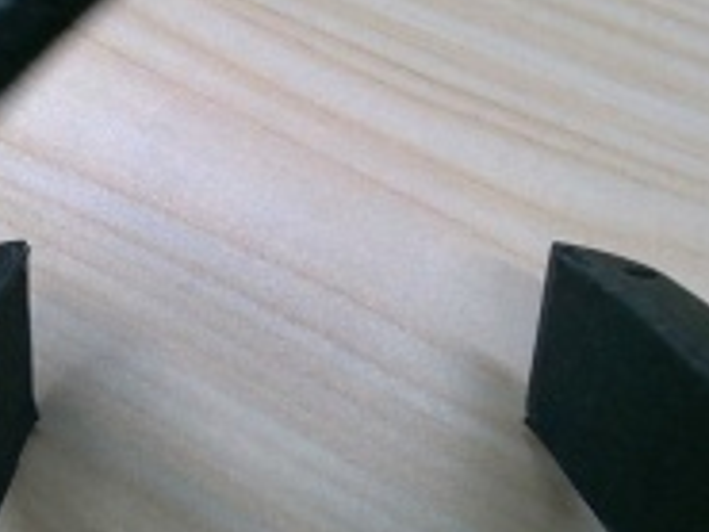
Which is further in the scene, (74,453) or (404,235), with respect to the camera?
(404,235)

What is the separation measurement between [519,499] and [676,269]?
0.042 metres

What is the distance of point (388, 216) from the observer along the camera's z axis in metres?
0.124

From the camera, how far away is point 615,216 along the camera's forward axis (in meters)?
0.129

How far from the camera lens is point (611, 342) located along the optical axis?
0.268 ft

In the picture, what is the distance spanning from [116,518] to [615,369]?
0.191 ft

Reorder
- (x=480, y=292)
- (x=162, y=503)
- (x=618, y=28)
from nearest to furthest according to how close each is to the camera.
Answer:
(x=162, y=503) < (x=480, y=292) < (x=618, y=28)

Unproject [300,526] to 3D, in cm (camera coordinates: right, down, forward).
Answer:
(-0.7, 3.1, 10.1)

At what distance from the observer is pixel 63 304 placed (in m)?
0.110

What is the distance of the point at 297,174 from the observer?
0.412ft

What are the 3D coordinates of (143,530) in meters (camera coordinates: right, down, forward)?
(-0.025, 0.032, 0.098)

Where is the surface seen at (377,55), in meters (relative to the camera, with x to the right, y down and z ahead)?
(0.003, -0.035, 0.139)

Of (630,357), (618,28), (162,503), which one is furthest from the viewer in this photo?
(618,28)

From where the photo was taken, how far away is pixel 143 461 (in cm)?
10.1

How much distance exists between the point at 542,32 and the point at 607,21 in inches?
0.47

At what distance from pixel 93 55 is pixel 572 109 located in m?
0.077

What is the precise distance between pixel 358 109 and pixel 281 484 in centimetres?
6.0

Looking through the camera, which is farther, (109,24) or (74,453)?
(109,24)

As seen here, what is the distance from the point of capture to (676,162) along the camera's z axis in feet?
0.445

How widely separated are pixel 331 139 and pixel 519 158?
0.028 meters

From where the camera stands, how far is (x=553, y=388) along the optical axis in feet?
0.322

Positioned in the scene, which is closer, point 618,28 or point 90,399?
point 90,399

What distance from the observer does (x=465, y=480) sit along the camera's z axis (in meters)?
0.107
